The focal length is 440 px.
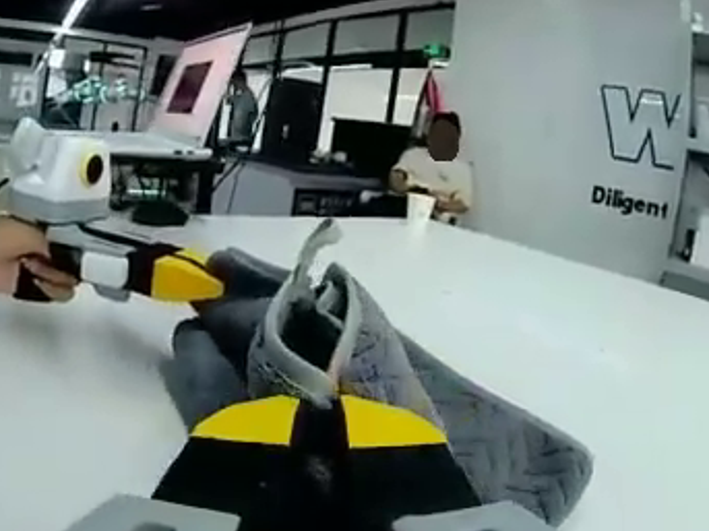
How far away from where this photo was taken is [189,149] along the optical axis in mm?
684

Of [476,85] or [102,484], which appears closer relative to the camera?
[102,484]

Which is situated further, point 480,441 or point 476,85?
point 476,85

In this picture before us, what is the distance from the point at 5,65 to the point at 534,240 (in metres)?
6.300

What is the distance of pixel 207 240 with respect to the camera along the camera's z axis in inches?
25.92

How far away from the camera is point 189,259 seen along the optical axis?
293 millimetres

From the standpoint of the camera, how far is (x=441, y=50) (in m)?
3.631

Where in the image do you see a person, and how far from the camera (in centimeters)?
[433,174], 252.8 centimeters

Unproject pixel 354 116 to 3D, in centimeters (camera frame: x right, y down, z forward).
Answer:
(1.7, -156.2, 442.7)

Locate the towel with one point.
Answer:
[449, 416]

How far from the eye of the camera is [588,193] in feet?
8.207

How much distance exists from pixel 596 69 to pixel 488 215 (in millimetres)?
1251

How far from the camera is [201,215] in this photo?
82.8cm

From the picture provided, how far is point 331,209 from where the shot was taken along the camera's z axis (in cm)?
266.4

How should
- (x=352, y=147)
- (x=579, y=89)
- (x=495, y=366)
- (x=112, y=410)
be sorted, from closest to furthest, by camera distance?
(x=112, y=410), (x=495, y=366), (x=579, y=89), (x=352, y=147)

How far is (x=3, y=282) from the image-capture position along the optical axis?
0.258m

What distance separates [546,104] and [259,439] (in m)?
2.944

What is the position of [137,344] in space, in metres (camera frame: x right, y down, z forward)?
(-0.172, 0.069, 0.319)

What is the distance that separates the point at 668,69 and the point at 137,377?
298.8cm
